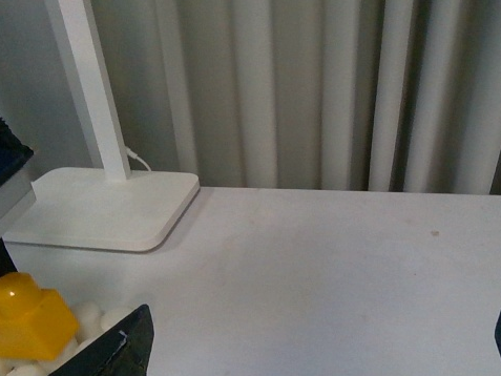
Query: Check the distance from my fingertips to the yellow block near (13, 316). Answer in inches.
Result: roughly 8.8 inches
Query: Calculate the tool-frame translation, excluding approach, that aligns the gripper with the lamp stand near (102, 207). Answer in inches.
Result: left by 8.2 inches; down by 5.8 inches
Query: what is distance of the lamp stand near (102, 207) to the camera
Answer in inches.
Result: roughly 18.3 inches
